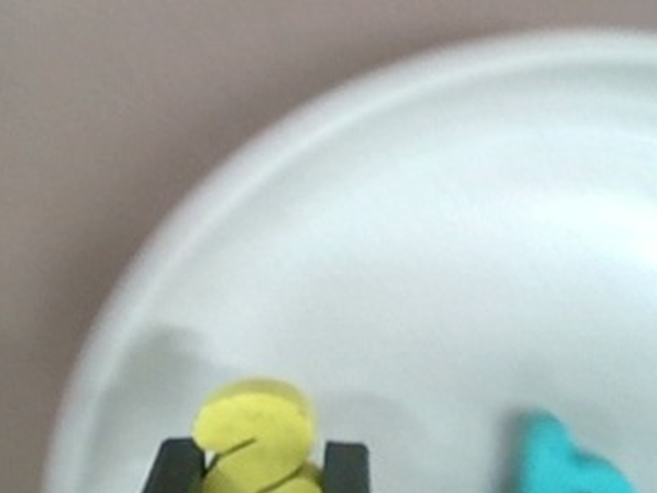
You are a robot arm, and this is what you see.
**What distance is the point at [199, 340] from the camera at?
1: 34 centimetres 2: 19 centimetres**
2

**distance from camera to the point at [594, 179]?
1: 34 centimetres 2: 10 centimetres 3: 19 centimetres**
3

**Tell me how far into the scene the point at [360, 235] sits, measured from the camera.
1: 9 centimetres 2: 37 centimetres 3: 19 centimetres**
3

